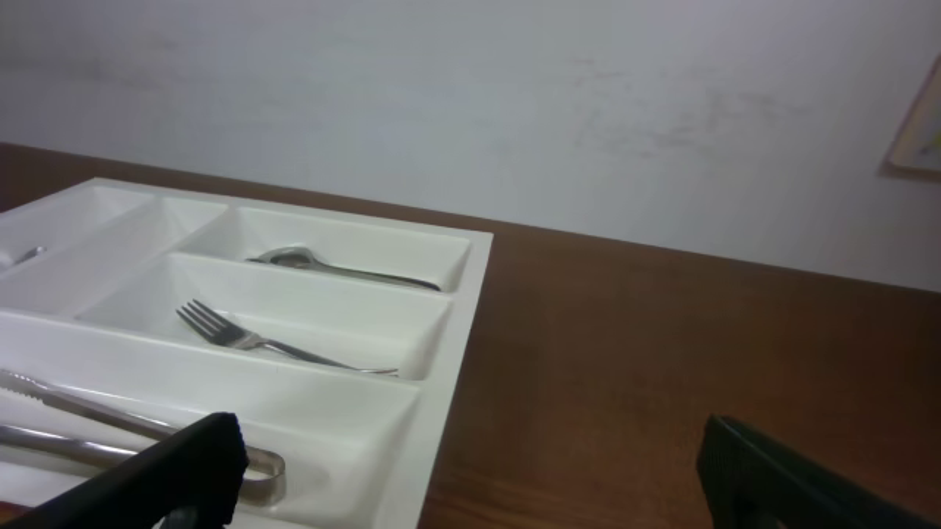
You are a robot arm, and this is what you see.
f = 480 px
> With respect to the gripper, is the shiny metal utensil at x=213, y=328 located on the left or on the right?
Left
> Determine the axial distance between the fingertips and the shiny metal utensil at x=213, y=328. [cm] No need to be exact. Spell it out.
Twenty-five centimetres
